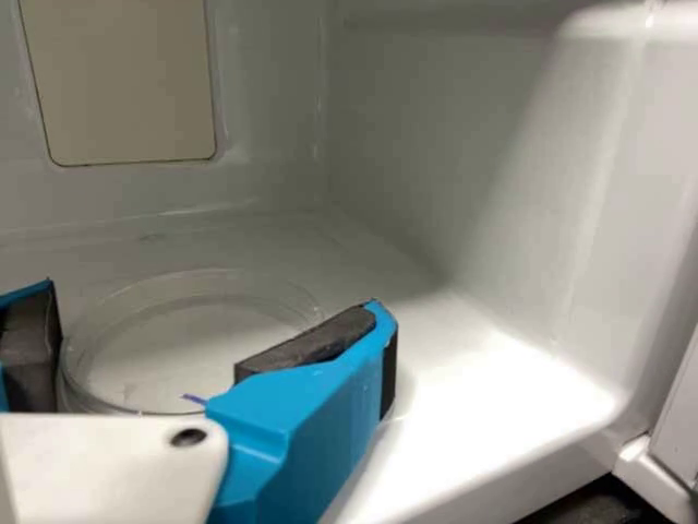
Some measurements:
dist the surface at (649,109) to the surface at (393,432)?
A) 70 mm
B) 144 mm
B) 144 mm
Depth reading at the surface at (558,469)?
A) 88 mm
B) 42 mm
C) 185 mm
C) 185 mm
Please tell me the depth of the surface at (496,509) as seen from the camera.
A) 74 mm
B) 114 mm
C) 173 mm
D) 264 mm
C) 173 mm
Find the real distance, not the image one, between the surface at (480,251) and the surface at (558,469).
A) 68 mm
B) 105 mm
B) 105 mm
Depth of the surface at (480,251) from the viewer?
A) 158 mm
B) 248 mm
B) 248 mm
